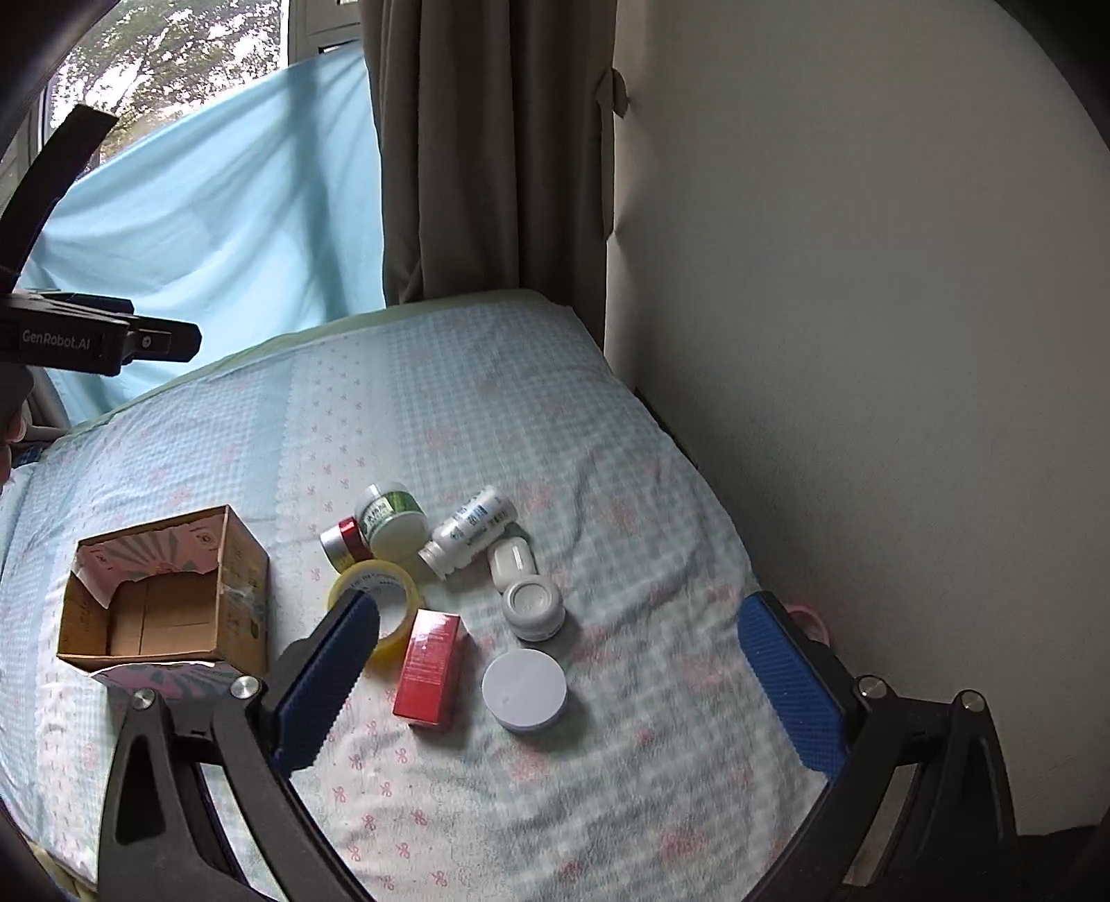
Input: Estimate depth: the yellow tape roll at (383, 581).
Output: 40.5 cm
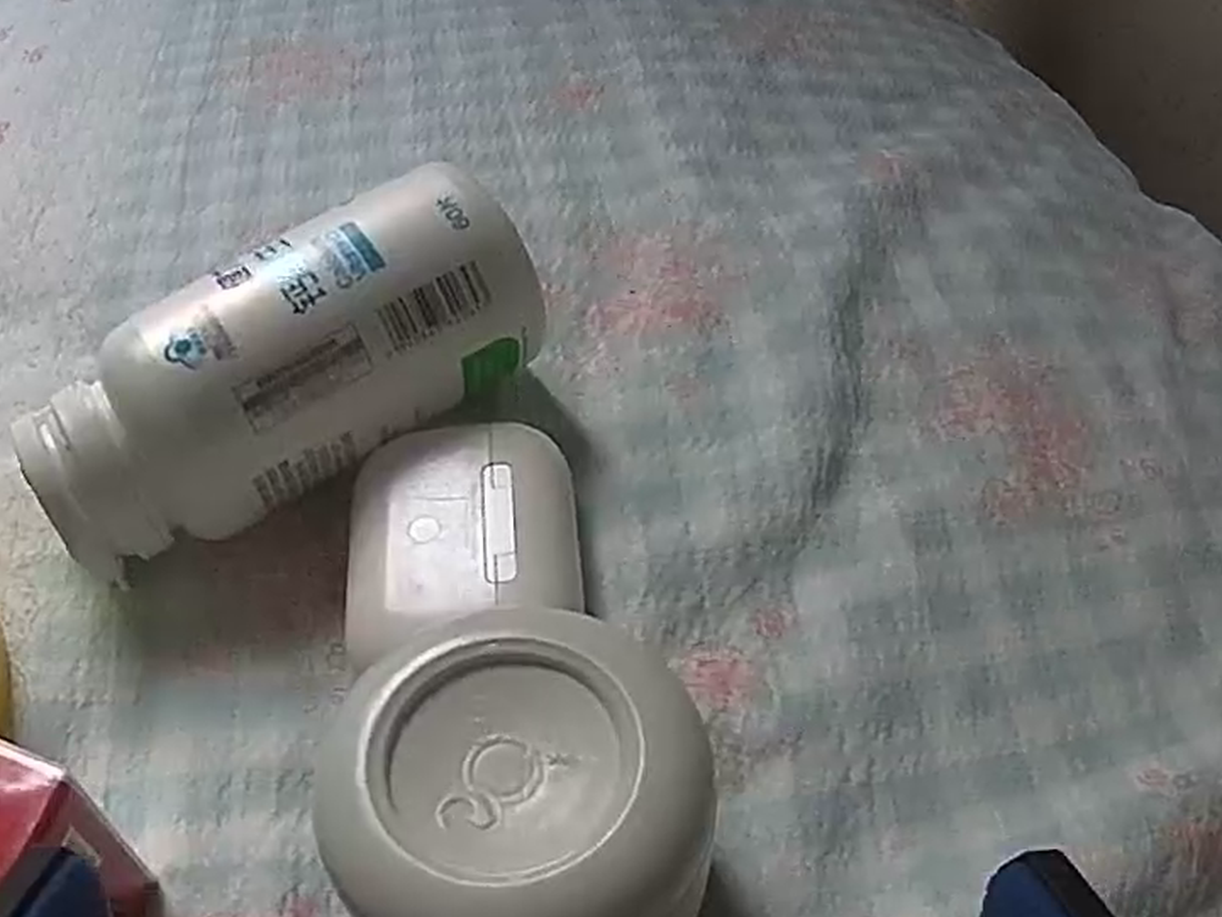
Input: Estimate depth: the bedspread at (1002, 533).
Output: 20.1 cm
